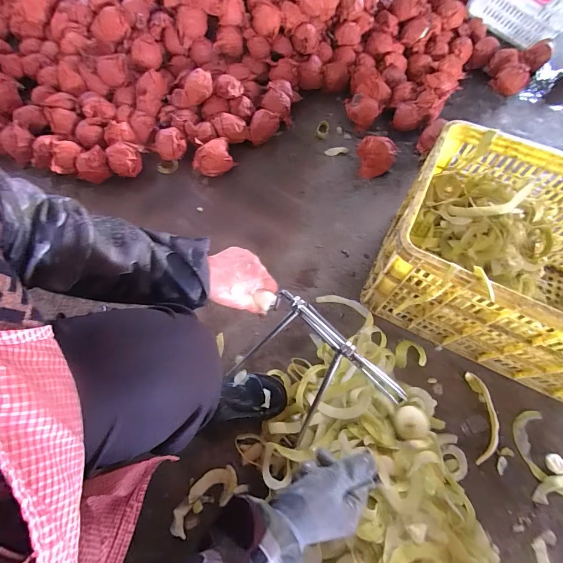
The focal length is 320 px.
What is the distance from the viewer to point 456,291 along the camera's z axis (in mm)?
558

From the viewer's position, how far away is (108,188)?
0.936 m

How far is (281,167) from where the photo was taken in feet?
3.216

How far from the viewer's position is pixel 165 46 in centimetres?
105.1

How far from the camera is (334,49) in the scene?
3.596ft

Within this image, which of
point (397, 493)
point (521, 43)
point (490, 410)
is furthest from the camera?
point (521, 43)

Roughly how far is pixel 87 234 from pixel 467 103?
129.0 centimetres

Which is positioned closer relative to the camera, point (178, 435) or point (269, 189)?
point (178, 435)

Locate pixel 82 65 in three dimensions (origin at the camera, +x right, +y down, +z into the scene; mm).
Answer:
(-630, -687, 1004)

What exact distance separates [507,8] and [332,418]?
5.053 ft

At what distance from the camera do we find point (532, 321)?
0.534 metres

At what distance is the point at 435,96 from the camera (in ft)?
3.227

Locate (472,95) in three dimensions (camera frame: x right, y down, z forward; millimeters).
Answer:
(674, -656, 1116)

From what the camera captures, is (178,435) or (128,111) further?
(128,111)

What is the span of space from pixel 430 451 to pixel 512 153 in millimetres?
610

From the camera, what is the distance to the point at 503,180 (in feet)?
2.294

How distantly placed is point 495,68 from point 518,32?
0.230 meters

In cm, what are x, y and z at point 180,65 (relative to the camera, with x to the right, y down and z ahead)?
(-32.6, -70.0, 102.6)

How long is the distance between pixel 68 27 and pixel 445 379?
1.538 meters

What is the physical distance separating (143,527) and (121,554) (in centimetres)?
17.5

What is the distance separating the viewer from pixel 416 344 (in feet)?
2.447

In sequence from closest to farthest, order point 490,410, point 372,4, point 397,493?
point 397,493 → point 490,410 → point 372,4

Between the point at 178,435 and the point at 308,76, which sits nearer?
the point at 178,435
